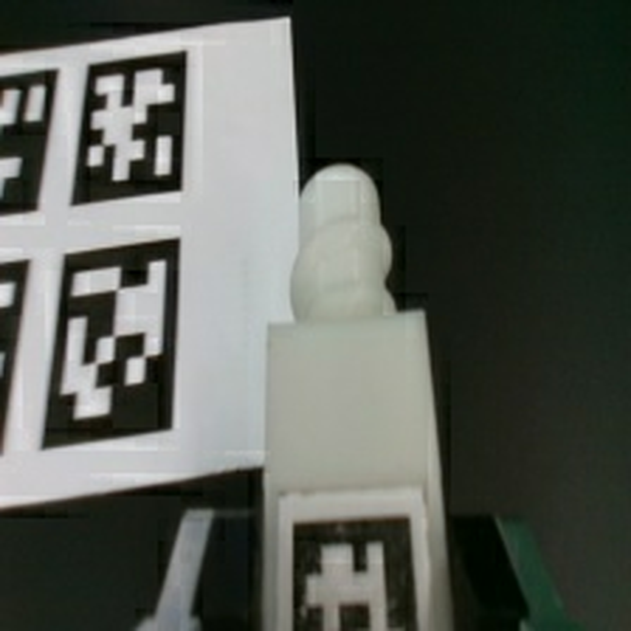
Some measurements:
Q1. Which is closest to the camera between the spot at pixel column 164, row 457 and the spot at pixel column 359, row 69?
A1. spot at pixel column 164, row 457

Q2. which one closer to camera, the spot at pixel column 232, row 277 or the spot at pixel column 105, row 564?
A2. spot at pixel column 105, row 564

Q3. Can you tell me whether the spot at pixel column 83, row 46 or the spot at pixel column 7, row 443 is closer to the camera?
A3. spot at pixel column 7, row 443

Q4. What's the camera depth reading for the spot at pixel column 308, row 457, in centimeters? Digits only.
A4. 7.7

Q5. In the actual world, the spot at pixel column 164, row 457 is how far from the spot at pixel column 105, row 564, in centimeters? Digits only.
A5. 2.6

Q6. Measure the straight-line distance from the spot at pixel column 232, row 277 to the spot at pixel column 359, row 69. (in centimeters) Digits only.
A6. 8.5

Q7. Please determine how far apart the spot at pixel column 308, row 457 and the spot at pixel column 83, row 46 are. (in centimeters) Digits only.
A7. 20.1

